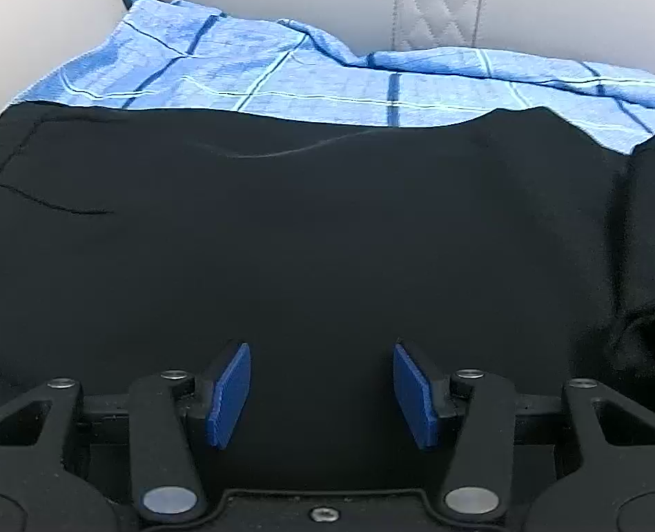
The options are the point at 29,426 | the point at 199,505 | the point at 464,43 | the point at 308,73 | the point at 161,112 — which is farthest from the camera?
the point at 464,43

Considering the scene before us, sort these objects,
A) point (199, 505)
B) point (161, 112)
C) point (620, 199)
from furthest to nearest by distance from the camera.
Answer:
point (161, 112) > point (620, 199) > point (199, 505)

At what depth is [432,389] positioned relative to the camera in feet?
0.363

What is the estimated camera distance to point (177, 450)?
0.074 meters

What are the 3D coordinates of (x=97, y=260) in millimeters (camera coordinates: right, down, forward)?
(-98, -1, 205)

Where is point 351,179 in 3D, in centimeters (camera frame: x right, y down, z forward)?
(1.2, -4.2, 24.6)

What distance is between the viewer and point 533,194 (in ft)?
0.772

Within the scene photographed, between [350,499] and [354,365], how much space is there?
0.106 m

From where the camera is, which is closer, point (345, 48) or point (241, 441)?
point (241, 441)

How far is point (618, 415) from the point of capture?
0.086 m

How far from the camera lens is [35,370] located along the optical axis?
0.557 ft

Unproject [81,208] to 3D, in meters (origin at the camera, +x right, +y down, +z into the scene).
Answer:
(-0.119, -0.027, 0.229)

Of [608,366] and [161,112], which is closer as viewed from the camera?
[608,366]

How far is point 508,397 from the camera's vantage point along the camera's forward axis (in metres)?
0.092

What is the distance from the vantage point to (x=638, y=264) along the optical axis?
192 mm

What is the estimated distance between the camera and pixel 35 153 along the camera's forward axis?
256 millimetres

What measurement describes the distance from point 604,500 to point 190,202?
210 mm

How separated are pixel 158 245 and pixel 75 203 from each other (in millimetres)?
59

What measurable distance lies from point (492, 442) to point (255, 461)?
0.094 m

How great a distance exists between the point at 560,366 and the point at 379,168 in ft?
0.430

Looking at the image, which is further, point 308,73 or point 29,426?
point 308,73

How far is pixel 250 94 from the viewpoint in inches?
14.50

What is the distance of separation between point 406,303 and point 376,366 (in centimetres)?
3.1
